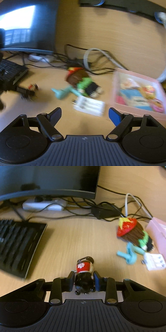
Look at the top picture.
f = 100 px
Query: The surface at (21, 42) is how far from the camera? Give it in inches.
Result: 15.6 inches.
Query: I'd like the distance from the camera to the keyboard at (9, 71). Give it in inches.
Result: 13.3 inches.
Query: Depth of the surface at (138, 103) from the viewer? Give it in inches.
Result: 9.3 inches.
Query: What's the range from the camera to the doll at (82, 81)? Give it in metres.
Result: 0.307 metres.
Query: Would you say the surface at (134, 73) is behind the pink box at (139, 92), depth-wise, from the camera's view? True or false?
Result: True.
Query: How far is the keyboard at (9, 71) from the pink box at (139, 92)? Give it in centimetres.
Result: 53.7 centimetres.
